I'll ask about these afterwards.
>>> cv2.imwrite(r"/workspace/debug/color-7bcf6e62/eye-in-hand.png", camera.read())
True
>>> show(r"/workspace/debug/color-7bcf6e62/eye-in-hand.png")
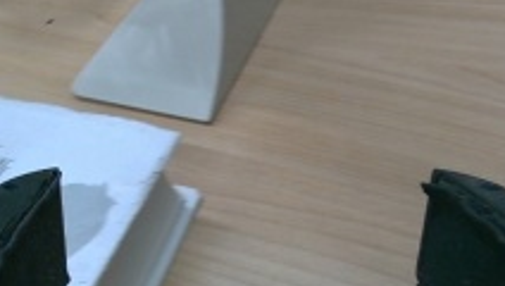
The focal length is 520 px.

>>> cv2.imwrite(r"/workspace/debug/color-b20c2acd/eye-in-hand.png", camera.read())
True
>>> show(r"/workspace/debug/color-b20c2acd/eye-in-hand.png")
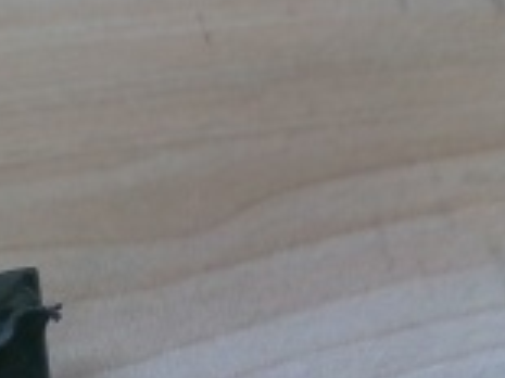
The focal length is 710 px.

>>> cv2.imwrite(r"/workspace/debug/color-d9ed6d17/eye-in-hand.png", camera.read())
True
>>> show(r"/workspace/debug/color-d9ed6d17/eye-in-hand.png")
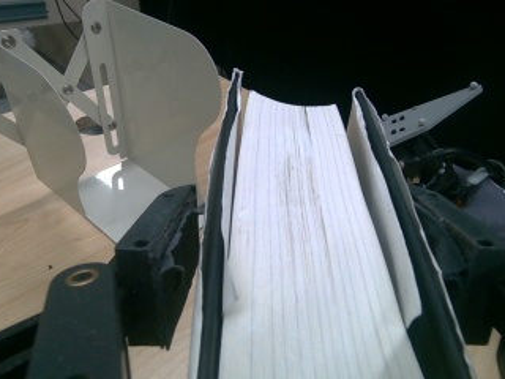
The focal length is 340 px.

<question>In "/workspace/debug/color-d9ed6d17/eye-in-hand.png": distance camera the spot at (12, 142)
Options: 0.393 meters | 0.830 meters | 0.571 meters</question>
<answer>0.393 meters</answer>
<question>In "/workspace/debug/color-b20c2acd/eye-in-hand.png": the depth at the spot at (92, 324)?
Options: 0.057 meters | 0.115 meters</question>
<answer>0.115 meters</answer>
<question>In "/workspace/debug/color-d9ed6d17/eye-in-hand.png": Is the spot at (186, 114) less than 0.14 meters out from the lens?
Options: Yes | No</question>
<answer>No</answer>
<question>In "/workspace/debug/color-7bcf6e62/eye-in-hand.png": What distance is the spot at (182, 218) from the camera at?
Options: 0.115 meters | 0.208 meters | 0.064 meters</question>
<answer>0.208 meters</answer>
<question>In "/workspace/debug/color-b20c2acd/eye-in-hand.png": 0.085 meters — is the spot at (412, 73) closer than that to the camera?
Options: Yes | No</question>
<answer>No</answer>
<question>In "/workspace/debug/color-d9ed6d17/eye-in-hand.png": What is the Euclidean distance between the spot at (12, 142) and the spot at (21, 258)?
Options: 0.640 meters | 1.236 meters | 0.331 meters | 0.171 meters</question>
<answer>0.171 meters</answer>
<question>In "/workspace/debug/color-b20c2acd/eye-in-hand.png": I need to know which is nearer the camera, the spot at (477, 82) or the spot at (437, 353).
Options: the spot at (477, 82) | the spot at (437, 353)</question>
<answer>the spot at (437, 353)</answer>
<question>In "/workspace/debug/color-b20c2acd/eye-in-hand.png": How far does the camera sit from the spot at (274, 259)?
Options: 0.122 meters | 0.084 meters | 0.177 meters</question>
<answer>0.122 meters</answer>
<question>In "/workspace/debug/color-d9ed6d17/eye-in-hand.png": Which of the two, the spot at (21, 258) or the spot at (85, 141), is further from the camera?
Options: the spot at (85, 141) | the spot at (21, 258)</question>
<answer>the spot at (85, 141)</answer>
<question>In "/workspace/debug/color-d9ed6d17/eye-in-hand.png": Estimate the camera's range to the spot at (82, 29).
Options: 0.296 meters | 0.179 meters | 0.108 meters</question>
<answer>0.296 meters</answer>
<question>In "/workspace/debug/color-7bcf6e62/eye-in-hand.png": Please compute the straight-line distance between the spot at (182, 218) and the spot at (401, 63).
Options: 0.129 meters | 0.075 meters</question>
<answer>0.129 meters</answer>
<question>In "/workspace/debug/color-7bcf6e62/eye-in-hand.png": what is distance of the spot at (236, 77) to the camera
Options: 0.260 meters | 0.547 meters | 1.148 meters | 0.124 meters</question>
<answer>0.260 meters</answer>
